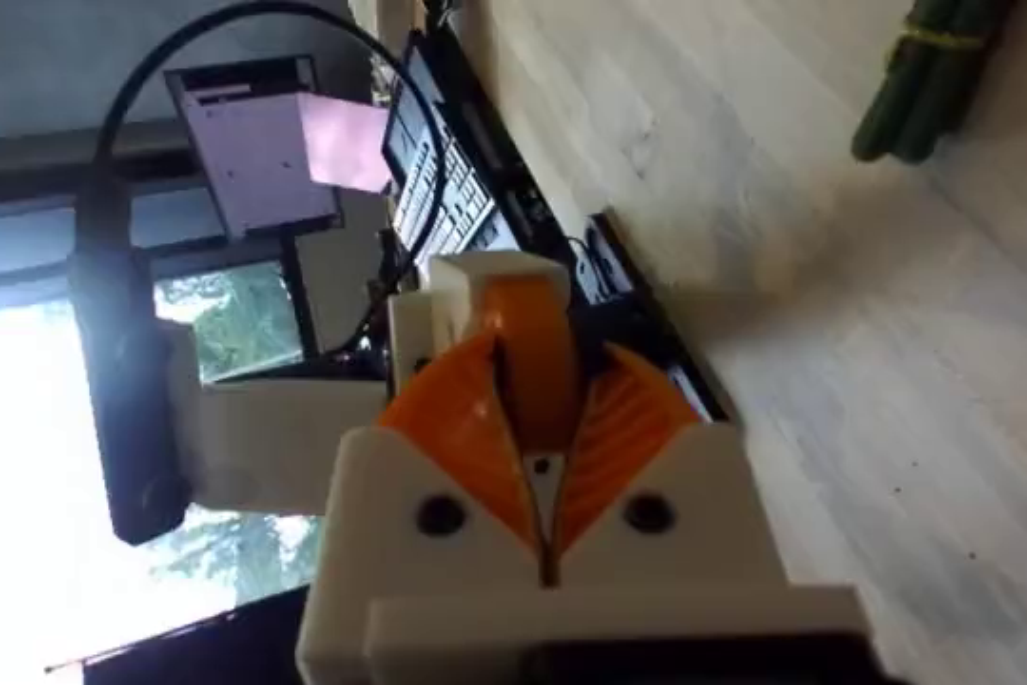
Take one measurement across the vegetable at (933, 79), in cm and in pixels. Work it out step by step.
Real size ≈ 3.3 cm
Edges: (888, 60), (972, 96)
Size in pixels = √((972 - 888)² + (96 - 60)²) = 91 px
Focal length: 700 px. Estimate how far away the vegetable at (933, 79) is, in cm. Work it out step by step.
Depth = focal length × real size / size in pixels = 700 × 3.3 / 91 = 25.4 cm
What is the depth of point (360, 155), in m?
2.02
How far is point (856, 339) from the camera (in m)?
0.31
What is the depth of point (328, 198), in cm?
224.8
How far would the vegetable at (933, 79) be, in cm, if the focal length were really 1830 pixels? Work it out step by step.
Depth = focal length × real size / size in pixels = 1830 × 3.3 / 91 = 66.4 cm
